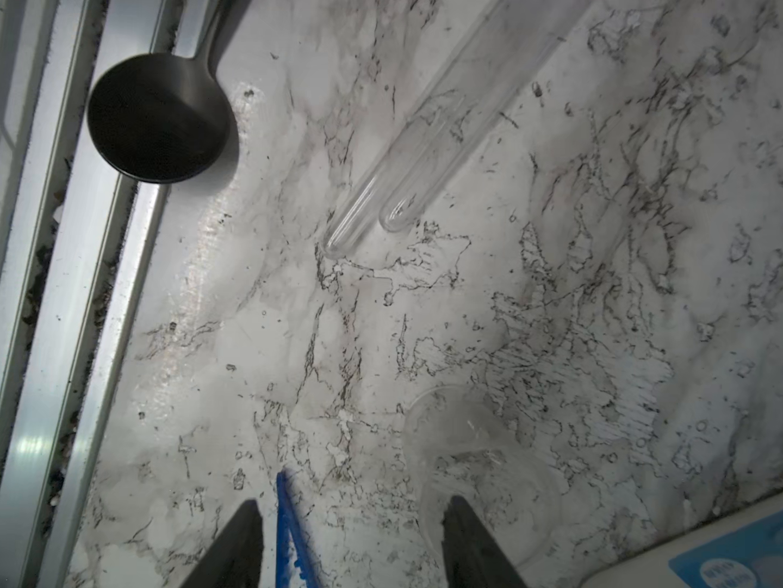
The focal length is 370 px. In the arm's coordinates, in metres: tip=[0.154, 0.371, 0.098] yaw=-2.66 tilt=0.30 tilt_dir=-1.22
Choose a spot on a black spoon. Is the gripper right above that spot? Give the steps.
Black spoon: at (157, 105)
Spot straight below the gripper: (336, 392)
Gap right in the image: about -0.070 m
Gap up in the image: about 0.117 m
Image right, in the arm's axes = (cos(yaw), sin(yaw)) = (cos(-2.66), sin(-2.66)) = (-0.886, -0.463)
Image up, in the arm's axes = (-sin(yaw), cos(yaw)) = (0.463, -0.886)
Move = gap right * image right + gap up * image up = -0.070 * (-0.886, -0.463) + 0.117 * (0.463, -0.886) = (0.116, -0.071) m
Goal = tip + move = (0.154, 0.371) + (0.116, -0.071) = (0.270, 0.300) m
Length of the move = sqrt(0.116^2 + (-0.071)^2) = 0.136 m
Lined up (within 0.02 m)? 0.136 >= 0.02, so no
